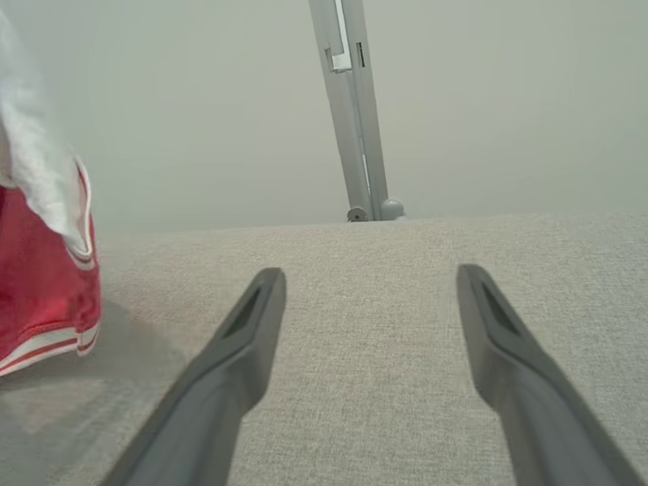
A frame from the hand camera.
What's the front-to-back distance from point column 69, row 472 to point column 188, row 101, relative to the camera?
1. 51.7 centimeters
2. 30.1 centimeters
1.
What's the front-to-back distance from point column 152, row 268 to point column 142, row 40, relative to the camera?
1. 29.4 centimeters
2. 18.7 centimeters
1.
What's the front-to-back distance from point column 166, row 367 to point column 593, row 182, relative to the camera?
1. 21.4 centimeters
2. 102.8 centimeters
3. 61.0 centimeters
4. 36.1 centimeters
4.
